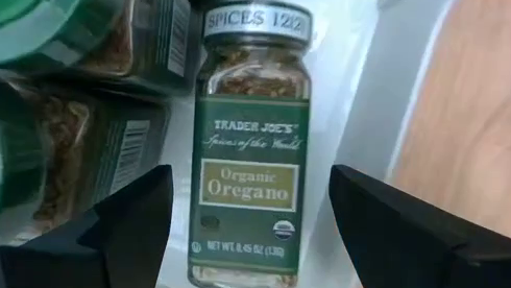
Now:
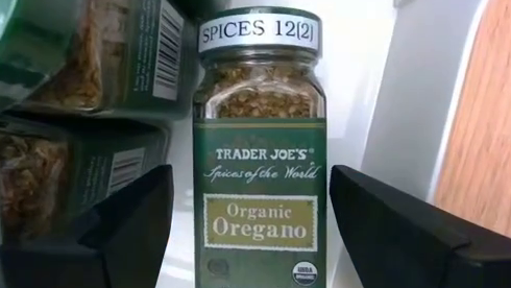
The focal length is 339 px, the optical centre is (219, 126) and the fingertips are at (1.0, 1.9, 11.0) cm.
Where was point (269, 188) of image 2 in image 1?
[258, 156]
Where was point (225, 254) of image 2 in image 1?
[217, 211]
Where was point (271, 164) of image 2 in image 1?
[261, 135]
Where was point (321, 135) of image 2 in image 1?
[305, 113]
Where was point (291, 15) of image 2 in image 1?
[287, 8]
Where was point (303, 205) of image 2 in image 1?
[287, 171]
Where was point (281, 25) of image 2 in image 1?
[277, 17]
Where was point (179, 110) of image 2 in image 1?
[186, 84]
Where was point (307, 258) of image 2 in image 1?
[286, 217]
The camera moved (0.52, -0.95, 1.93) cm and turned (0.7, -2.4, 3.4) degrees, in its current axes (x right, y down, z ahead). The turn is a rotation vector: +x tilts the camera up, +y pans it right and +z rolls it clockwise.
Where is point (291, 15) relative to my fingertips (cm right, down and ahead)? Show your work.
In image 1: (287, 8)
Lens distortion: small, but the point shifts too little to triangulate reliably
Depth ~ 9.8 cm
Right of the camera = (x - centre x) * depth / focal length = (291 - 219) * 9.8 / 339 = 2.1 cm
Down from the camera = (y - centre y) * depth / focal length = (15 - 126) * 9.8 / 339 = -3.2 cm
Offset = (right, down, depth) - fingertips = (2.1, -3.2, 9.8) - (1.0, 1.9, 11.0) = (1.1, -5.1, -1.2) cm
Between the fingers? no
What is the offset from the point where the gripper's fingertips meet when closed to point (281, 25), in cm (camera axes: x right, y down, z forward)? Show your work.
In image 1: (277, 17)
Lens distortion: small
Corrected for the turn = (277, 17) rotated by (-0.7, 2.4, -3.4) degrees = (285, 17)
Disparity in y = 17 - 25 = -8 px, too small to triangulate
Depth ~ 9.7 cm
Right of the camera = (x - centre x) * depth / focal length = (281 - 219) * 9.7 / 339 = 1.8 cm
Down from the camera = (y - centre y) * depth / focal length = (25 - 126) * 9.7 / 339 = -2.9 cm
Offset = (right, down, depth) - fingertips = (1.8, -2.9, 9.7) - (1.0, 1.9, 11.0) = (0.8, -4.8, -1.3) cm
Between the fingers? no
